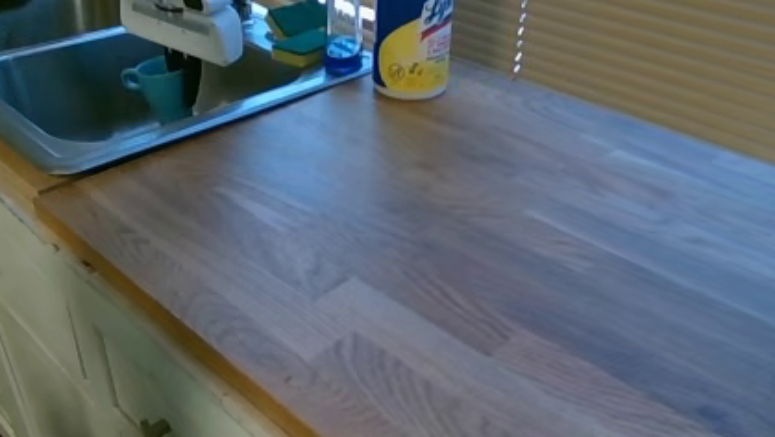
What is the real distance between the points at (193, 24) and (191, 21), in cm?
0.5
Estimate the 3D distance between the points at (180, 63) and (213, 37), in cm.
10.0
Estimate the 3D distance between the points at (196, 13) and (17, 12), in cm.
47.5
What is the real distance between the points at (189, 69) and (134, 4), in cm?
11.8
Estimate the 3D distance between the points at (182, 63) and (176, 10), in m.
0.094
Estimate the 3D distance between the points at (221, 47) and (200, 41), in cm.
3.9
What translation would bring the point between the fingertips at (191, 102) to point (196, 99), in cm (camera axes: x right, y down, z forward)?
0.9, -0.5, -0.4
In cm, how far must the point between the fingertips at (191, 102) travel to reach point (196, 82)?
4.1
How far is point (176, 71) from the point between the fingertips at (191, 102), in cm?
5.7
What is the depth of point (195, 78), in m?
1.078
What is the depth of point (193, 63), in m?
1.055
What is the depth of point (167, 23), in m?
1.024
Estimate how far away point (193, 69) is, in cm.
106.2
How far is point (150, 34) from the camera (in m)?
1.055
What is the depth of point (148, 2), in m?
1.023
